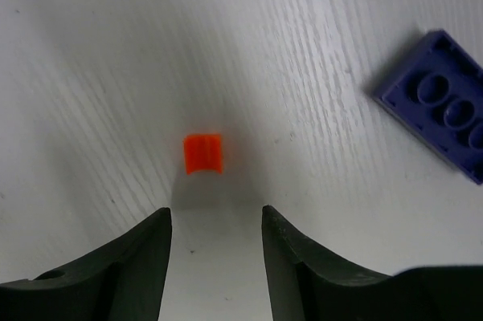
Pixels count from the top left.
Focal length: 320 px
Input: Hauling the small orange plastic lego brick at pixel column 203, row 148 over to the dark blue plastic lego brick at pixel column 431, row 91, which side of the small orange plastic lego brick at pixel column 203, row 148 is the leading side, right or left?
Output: right
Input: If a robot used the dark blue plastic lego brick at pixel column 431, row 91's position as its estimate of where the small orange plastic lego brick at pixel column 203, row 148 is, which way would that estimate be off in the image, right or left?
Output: right
